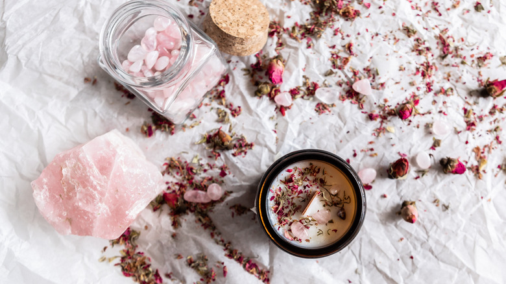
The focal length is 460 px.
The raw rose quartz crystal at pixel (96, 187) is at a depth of 324 mm.
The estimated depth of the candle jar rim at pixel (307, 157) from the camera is 322 mm.
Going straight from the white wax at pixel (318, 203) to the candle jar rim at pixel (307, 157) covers 33 mm.
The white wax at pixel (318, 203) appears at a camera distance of 320 mm.
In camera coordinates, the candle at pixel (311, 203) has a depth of 319 mm.
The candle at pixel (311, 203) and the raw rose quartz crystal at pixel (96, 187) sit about 149 mm from each other.
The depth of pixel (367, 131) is 371 mm.
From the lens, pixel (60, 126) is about 366 mm away.
